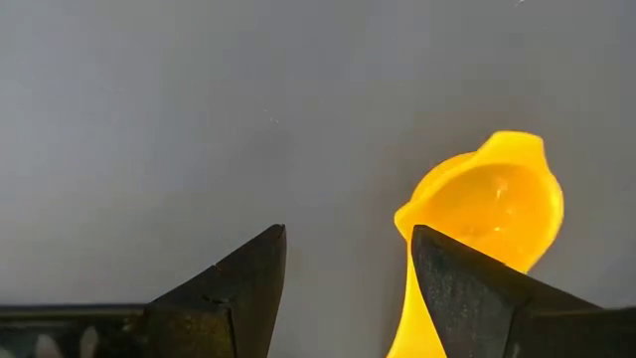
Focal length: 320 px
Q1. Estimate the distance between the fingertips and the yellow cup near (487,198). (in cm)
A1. 5.8 centimetres

